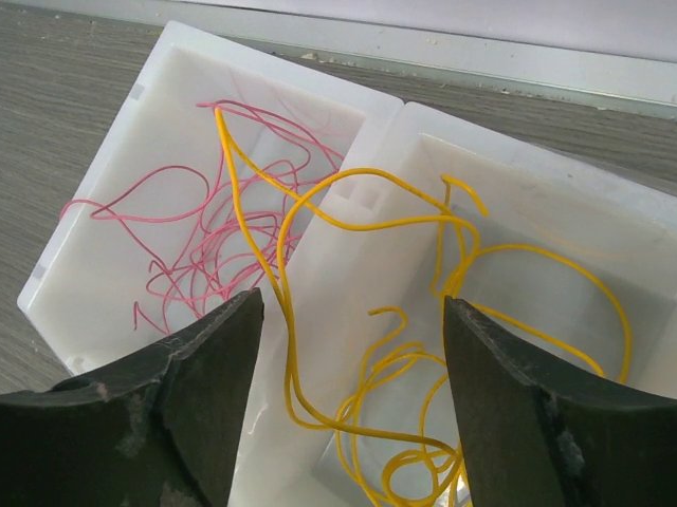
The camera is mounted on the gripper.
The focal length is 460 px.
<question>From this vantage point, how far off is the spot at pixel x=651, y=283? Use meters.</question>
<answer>Roughly 0.163 m.</answer>
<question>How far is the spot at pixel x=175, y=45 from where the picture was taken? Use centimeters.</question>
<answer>Roughly 19.8 cm.</answer>
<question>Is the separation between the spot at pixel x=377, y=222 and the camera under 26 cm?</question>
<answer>Yep.</answer>
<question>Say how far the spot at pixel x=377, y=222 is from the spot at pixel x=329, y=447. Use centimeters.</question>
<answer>Roughly 12.2 cm.</answer>
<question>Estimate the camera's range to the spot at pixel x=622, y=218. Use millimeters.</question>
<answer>Roughly 122 mm.</answer>
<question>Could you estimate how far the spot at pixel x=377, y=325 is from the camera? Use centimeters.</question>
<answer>Roughly 19.8 cm.</answer>
